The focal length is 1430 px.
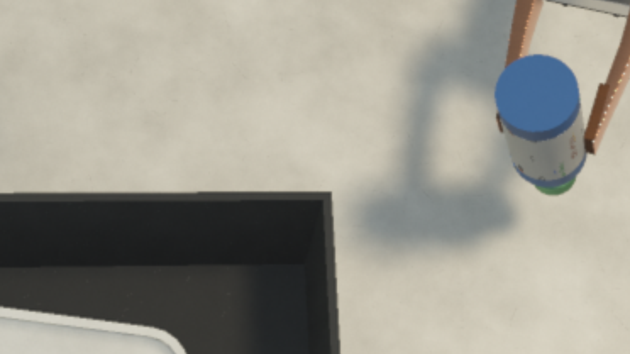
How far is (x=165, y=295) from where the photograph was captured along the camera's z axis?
956 millimetres

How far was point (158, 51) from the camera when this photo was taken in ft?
3.377

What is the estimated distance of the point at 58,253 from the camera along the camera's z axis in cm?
93.1

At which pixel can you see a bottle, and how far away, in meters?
(542, 121), 0.804 meters

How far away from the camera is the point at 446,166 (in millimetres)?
1017

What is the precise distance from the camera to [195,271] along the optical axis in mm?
964

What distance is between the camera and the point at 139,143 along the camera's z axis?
1.000 metres
